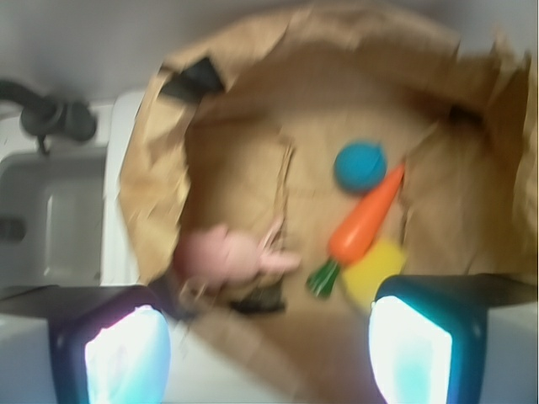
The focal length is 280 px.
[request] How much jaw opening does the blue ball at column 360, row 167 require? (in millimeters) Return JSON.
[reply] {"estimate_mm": 38}
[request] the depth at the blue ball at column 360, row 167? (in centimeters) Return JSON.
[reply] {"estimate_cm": 20.6}
